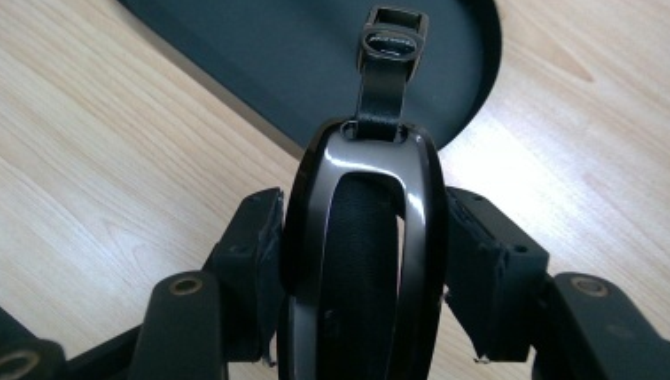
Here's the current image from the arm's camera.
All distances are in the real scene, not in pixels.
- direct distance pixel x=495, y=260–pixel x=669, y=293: 27.1 centimeters
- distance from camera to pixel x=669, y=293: 25.5 centimeters
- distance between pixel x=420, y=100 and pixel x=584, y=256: 15.0 centimeters
